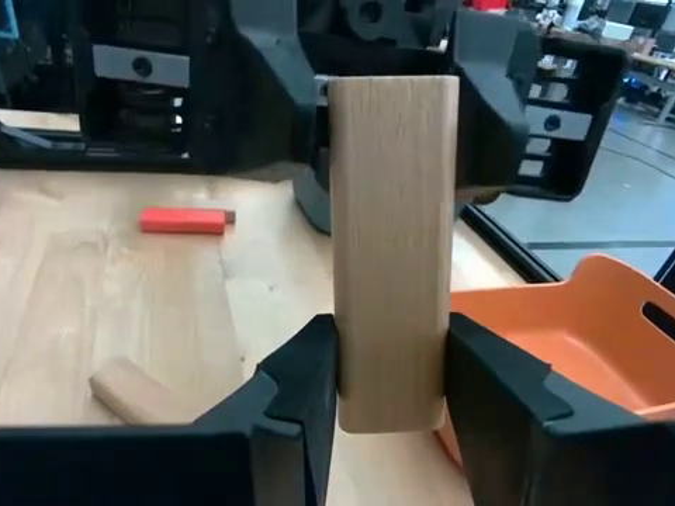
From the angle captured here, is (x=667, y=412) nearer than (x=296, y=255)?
Yes

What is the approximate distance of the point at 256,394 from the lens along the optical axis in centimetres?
6.6

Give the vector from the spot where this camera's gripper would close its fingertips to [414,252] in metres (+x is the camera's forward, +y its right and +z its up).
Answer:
(-0.017, 0.004, 0.019)

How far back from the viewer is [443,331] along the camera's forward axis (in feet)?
0.31

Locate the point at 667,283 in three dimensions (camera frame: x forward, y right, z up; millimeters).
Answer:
(1320, 973, -89)

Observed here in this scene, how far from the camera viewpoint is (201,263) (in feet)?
1.30

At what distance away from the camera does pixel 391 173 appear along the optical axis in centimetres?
9.0

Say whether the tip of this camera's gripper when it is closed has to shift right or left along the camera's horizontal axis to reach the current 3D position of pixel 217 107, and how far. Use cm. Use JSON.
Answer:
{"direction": "left", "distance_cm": 4.6}

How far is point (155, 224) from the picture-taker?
418mm

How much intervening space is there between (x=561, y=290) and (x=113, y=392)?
1.103 feet

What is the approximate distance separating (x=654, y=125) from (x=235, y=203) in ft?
20.89

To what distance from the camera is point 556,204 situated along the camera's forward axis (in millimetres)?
2996

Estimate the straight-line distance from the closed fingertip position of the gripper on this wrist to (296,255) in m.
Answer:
0.33

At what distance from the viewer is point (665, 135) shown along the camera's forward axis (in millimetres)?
5159

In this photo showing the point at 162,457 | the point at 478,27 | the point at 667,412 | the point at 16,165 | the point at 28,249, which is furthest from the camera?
the point at 16,165

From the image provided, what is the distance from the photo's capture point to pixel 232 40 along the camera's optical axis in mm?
118

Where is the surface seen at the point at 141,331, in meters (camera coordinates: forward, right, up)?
(0.319, -0.138, -0.055)

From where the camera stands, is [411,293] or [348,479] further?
[348,479]

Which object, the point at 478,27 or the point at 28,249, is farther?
the point at 28,249

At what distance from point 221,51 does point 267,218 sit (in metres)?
0.36

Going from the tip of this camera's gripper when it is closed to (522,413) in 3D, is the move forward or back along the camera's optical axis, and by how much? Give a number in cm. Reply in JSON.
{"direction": "back", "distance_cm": 4.7}

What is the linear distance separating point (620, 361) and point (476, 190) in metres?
0.33

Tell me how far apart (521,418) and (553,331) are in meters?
0.36

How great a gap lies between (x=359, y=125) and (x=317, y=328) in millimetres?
42

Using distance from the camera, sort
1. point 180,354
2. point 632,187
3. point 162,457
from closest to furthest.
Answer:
1. point 162,457
2. point 180,354
3. point 632,187

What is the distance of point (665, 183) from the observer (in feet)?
12.53

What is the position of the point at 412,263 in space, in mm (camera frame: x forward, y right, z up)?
(93, 15, -2)
